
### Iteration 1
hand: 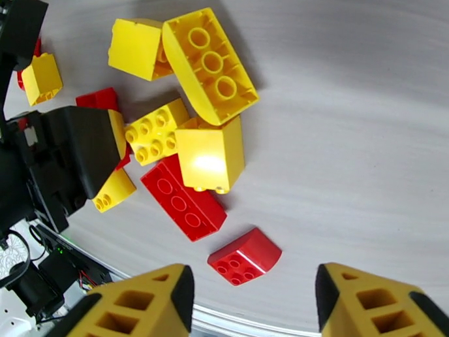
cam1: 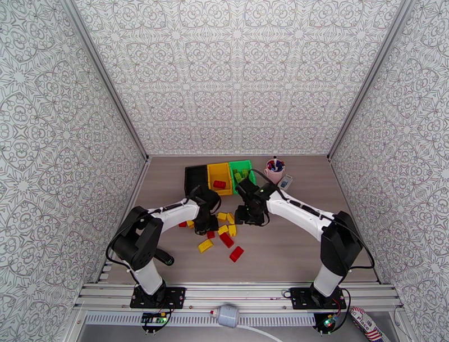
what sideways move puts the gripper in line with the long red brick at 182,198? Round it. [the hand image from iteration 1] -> Left 6 centimetres

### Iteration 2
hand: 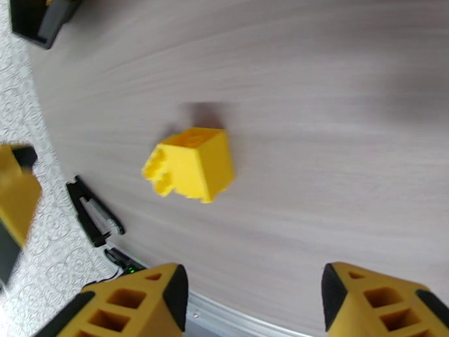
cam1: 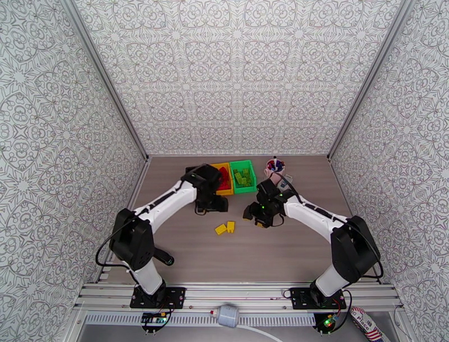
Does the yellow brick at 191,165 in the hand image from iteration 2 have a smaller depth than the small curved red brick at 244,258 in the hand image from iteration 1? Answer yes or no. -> Yes
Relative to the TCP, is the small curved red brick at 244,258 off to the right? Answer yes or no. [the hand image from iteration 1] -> No
